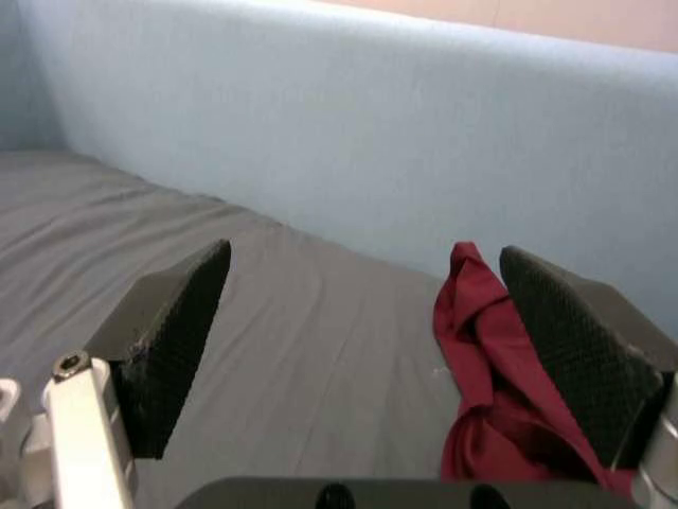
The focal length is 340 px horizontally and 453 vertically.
### what's the real distance the point at (587,400) to the point at (361,374)
Give it in cm. Tell me briefly.
Just about 35.6 cm.

### Tell me the distance between the camera and the point at (587,400). Give it in cm. Tell me briefly.
8.5 cm from the camera.

### the point at (170,423) or the point at (293,282) nearer to camera
Answer in a sentence.
The point at (170,423) is closer.

### What distance is the point at (102,299) from the camera at? Give it in cm. Tell me briefly.
Looks like 45.8 cm.

### From the point at (599,434), how far is the point at (170,423)? Give it in cm. Tell me briefly.
About 10.7 cm apart.

